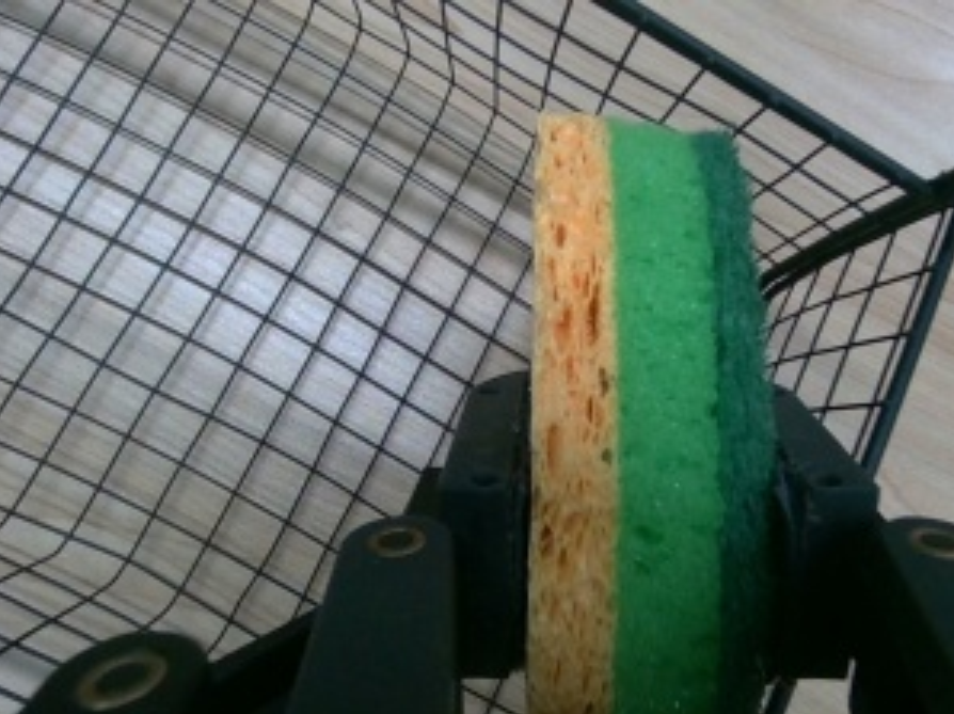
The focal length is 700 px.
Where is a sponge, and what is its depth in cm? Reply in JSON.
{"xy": [654, 427], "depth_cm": 7.2}
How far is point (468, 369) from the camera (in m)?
0.177
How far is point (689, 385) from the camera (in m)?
0.074
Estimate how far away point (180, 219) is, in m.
0.168
